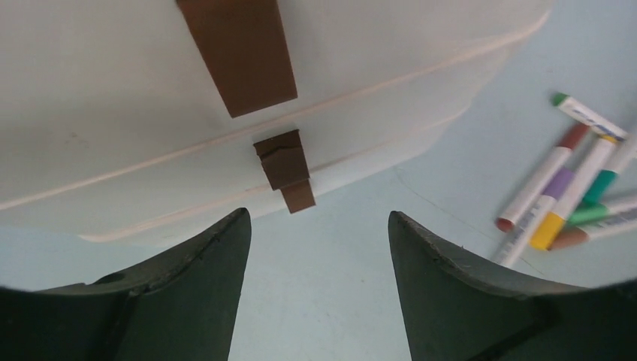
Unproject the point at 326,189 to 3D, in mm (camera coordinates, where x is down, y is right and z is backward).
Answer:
(6, 5, -262)

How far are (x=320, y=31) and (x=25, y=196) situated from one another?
0.112 meters

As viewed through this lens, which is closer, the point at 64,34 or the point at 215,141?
the point at 64,34

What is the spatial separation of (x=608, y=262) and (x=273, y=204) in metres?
0.274

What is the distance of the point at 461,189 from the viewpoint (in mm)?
275

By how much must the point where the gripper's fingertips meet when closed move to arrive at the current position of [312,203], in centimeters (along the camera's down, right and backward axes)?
(-0.2, -0.4, -8.1)

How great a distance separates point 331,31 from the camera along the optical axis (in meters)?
0.089

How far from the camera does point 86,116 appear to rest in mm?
87

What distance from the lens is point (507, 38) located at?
0.434 feet

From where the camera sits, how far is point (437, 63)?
0.426 feet

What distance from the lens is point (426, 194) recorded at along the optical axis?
274 mm

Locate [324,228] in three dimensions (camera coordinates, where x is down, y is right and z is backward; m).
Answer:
(0.038, 0.004, -0.267)

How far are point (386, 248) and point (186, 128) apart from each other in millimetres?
197

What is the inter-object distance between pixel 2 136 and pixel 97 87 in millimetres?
30

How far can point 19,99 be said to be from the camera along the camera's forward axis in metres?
0.076

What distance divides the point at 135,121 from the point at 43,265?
0.829ft

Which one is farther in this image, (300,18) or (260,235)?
(260,235)

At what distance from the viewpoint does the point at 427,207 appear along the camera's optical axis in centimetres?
27.1

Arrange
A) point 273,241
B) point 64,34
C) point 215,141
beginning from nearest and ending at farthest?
point 64,34, point 215,141, point 273,241

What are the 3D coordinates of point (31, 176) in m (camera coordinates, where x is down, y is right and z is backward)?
(-0.002, -0.091, -0.101)

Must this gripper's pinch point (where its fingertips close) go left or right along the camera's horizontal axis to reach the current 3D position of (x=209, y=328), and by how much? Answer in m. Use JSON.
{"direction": "left", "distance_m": 0.032}

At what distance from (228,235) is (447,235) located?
20.3 cm

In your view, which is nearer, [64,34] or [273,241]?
[64,34]

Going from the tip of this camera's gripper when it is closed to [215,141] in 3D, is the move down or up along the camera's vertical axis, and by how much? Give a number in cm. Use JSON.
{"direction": "up", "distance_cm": 3.3}

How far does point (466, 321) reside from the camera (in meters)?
0.070

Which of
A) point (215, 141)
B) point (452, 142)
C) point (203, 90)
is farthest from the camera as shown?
point (452, 142)

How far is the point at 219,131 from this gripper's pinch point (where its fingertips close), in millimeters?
60
